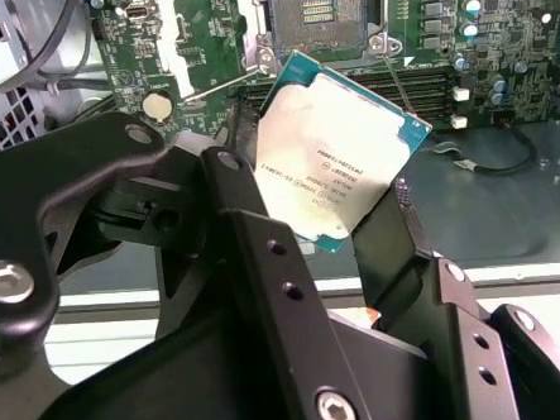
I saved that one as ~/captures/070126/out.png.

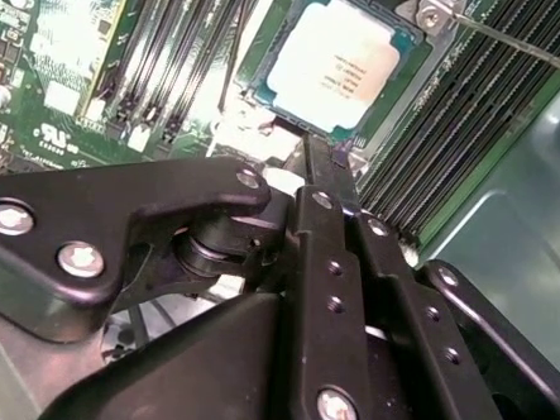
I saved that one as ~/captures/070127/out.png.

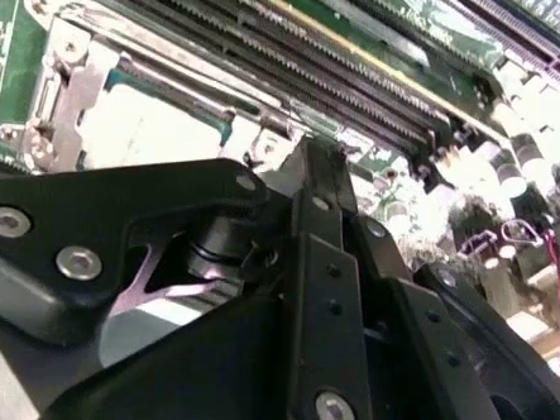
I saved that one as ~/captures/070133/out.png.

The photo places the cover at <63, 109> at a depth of 6 inches.
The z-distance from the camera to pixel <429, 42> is 6 inches.
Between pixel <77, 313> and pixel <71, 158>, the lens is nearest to pixel <77, 313>.
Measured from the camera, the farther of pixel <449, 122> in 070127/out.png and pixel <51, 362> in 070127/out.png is pixel <449, 122> in 070127/out.png.
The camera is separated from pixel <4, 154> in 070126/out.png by 3 inches.
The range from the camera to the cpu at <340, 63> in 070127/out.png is 8 inches.
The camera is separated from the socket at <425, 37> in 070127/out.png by 8 inches.
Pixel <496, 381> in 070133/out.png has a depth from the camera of 4 inches.
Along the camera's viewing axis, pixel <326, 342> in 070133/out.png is 3 inches out.
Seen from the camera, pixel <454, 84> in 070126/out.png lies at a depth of 13 inches.
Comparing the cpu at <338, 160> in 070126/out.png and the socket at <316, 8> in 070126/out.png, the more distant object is the socket.
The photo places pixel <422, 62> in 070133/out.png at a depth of 5 inches.
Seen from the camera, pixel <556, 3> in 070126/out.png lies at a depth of 11 inches.
